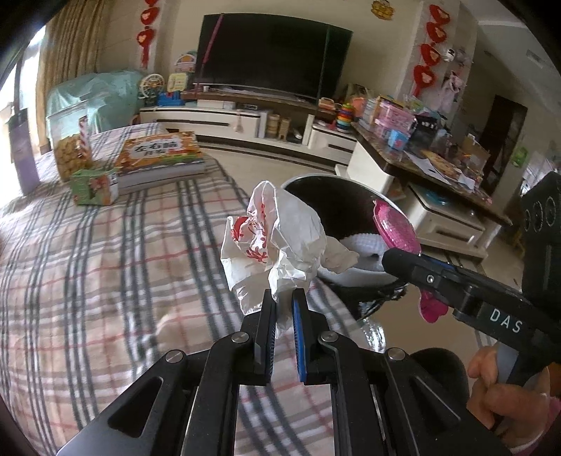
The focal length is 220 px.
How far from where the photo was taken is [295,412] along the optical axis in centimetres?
12.2

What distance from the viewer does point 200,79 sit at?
4.236 ft

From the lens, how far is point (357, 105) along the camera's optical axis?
1.289 metres

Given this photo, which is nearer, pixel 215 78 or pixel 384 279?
pixel 384 279

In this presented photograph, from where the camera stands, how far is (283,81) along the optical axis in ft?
4.330

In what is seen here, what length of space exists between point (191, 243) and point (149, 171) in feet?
0.519

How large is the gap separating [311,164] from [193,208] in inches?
58.57

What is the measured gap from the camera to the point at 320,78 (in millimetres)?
1245

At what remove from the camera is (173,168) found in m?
0.284

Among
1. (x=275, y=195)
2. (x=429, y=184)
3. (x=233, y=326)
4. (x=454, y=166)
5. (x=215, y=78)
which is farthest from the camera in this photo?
(x=215, y=78)

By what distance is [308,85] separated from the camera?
4.340 feet

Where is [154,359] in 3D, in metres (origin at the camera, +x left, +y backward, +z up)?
(0.097, -0.125, -0.089)

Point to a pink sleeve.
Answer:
(552, 412)

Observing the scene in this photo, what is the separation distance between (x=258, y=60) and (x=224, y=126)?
60.3 centimetres

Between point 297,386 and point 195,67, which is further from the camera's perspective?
point 195,67

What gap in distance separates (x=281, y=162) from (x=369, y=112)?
741 mm

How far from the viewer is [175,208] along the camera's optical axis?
0.241 meters

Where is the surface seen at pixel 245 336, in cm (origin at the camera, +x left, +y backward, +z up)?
(1.4, -7.8, -3.7)
